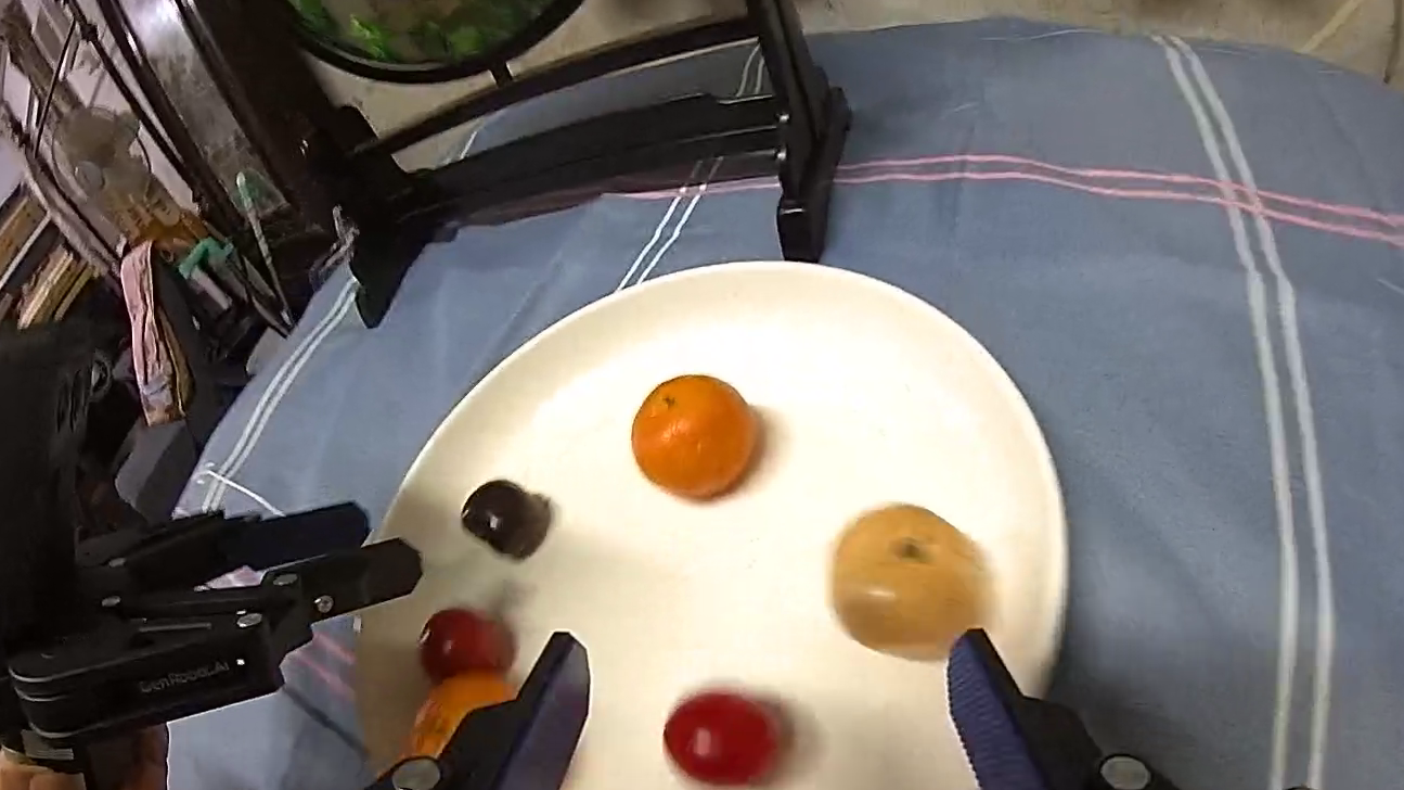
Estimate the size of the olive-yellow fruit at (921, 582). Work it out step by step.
Physical size ≈ 4.4 cm
Opposite edges: (831, 582), (988, 582)
Size in the image = 988 − 831 = 157 px
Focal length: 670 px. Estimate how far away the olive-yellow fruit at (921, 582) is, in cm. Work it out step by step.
Depth = focal length × physical size ÷ size in the image = 670 × 4.4 ÷ 157 = 18.8 cm
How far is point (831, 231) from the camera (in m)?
0.315
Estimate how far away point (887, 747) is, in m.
0.174
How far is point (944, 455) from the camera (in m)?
0.213
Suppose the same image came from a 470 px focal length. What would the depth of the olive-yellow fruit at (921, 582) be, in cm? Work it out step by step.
Depth = focal length × physical size ÷ size in the image = 470 × 4.4 ÷ 157 = 13.2 cm
